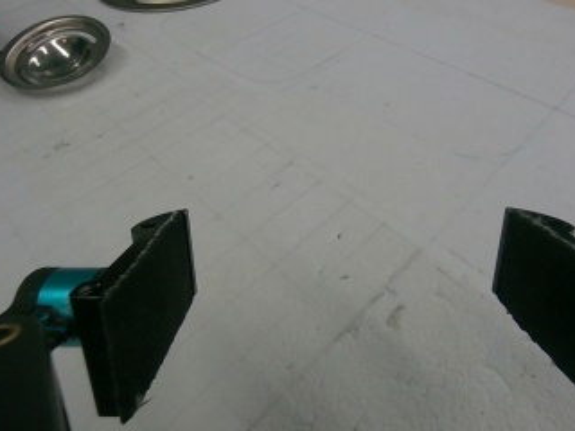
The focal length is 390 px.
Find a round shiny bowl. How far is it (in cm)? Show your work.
Pixel: (58, 49)
Edges: (0, 74), (108, 30)
Size in pixels = sqrt((108 - 0)^2 + (74 - 30)^2) = 117 px
Physical size: about 7.4 cm
Depth = focal length * physical size / size in pixels = 390 * 7.4 / 117 = 24.7 cm
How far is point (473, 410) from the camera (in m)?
0.126
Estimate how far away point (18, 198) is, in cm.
19.1
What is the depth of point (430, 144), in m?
0.206
